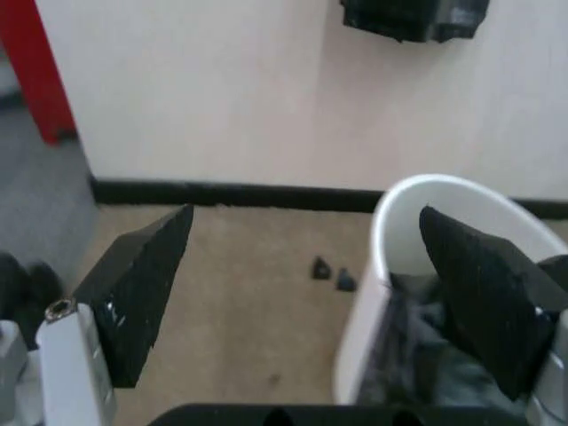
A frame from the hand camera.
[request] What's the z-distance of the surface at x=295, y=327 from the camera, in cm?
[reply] I'd estimate 54.1 cm.
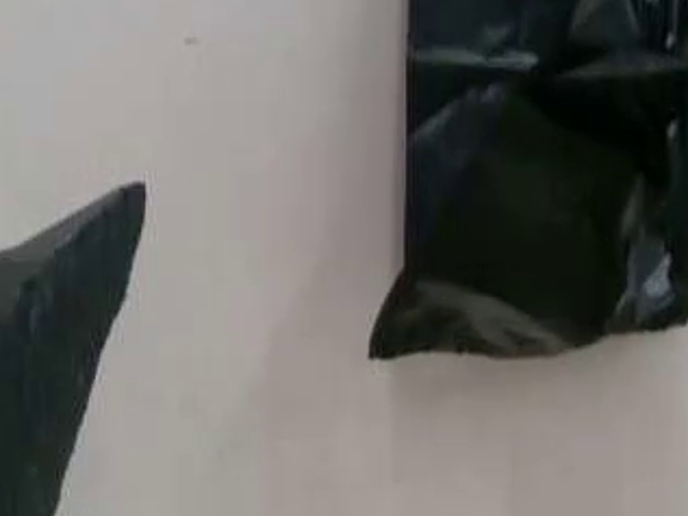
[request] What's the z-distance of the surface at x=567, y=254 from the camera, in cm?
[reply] I'd estimate 49.7 cm.
